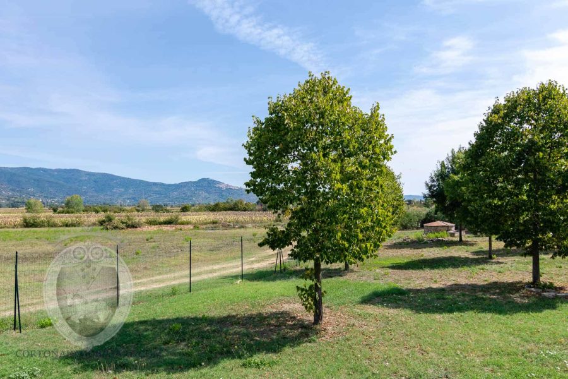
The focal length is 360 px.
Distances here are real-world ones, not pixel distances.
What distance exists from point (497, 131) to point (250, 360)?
13604 mm

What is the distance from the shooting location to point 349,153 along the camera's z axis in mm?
9727

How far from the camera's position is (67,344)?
950 cm

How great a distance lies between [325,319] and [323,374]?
374 centimetres

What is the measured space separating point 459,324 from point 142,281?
55.5ft

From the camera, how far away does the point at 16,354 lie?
28.6 ft

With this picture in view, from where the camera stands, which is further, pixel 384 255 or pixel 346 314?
pixel 384 255

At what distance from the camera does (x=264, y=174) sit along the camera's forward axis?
32.3 ft

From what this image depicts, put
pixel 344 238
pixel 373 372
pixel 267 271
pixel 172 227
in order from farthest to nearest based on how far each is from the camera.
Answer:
pixel 172 227 > pixel 267 271 > pixel 344 238 > pixel 373 372

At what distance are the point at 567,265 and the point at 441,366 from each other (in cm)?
1703

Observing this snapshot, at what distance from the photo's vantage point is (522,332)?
9.27 metres

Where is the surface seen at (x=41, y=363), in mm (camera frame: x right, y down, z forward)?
(-5550, 3977, 8125)

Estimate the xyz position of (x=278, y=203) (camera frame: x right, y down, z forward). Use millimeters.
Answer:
(-145, 383, 9586)

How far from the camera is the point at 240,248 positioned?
35406mm

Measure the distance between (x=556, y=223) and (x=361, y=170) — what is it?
9074 millimetres

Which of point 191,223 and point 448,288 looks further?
point 191,223

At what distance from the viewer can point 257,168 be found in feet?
32.7

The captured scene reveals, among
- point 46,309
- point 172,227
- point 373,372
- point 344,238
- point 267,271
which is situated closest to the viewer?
point 373,372

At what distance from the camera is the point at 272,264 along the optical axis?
2661cm

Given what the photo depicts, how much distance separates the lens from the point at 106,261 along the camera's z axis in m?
14.5

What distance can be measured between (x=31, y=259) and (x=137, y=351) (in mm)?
24616

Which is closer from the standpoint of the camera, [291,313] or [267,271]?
[291,313]

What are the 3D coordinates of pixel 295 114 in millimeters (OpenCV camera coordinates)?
(305, -2063, 9797)
